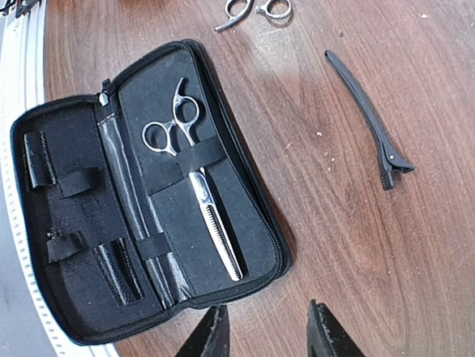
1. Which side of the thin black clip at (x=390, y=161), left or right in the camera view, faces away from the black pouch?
Right
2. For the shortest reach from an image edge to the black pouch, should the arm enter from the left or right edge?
Left
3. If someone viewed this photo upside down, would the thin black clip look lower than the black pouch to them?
Yes
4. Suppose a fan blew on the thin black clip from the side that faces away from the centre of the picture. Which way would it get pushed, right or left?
Left
